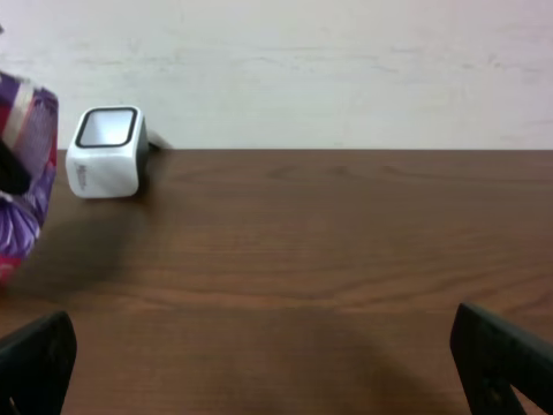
- how far apart the point at column 142, row 266 and the point at column 179, row 118
(A) 15.7 cm
(B) 8.2 cm
(C) 4.3 cm
(D) 30.1 cm
- (D) 30.1 cm
- Quick one: depth of the point at column 142, row 266?
(A) 7.7 cm
(B) 36.0 cm
(C) 16.7 cm
(D) 77.6 cm
- (B) 36.0 cm
- Does the point at column 460, row 143 fall at a range of less than 200 cm from the camera?
(A) No
(B) Yes
- (B) Yes
- Along the viewing direction, how far away is the point at column 485, row 117?
(A) 31.6 cm
(B) 59.1 cm
- (B) 59.1 cm
- How far is the point at column 521, row 385 from me, looking through this camera?
(A) 7.5 cm
(B) 13.8 cm
(C) 25.5 cm
- (A) 7.5 cm
